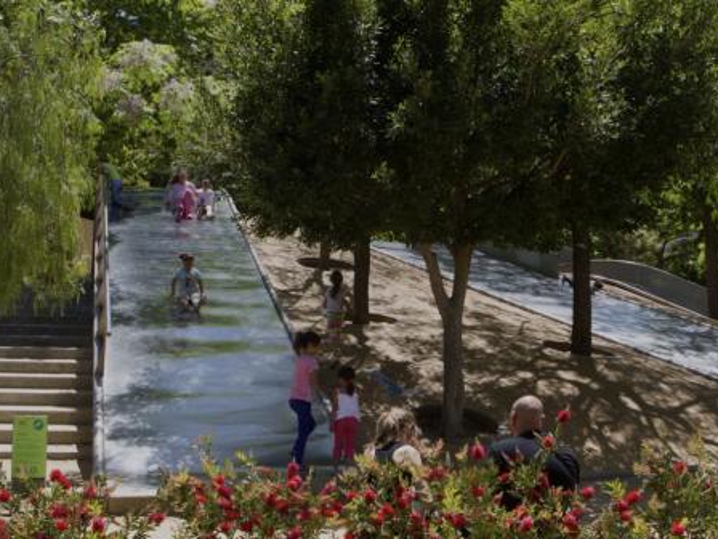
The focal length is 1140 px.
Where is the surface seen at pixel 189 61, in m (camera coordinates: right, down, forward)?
(-4.07, -5.00, 27.71)

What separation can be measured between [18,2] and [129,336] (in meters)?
7.05

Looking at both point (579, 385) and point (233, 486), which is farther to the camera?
point (579, 385)

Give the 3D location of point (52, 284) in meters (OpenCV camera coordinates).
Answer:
(-3.18, 0.16, 11.99)

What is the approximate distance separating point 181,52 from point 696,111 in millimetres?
18030

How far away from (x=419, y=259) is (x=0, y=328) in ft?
50.3

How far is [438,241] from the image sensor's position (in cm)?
1415

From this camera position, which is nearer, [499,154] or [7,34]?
[7,34]

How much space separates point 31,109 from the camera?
1080 centimetres

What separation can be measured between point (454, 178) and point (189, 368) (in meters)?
4.96

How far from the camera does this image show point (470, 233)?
14133mm

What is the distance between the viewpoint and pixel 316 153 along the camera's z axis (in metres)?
13.4

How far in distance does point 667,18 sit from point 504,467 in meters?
9.38

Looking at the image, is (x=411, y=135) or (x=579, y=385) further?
(x=579, y=385)

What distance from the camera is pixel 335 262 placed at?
26.4m

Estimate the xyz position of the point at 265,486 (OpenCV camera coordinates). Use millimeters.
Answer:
(-484, 1122, 5934)

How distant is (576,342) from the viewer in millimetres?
19930

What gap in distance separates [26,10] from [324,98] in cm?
340

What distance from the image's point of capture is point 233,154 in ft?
47.1

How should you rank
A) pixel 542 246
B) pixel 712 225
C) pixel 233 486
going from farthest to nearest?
pixel 712 225
pixel 542 246
pixel 233 486

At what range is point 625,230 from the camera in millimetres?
15069

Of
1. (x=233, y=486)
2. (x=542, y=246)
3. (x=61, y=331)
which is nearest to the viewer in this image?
(x=233, y=486)

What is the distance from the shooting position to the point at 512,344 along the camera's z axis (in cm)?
2040
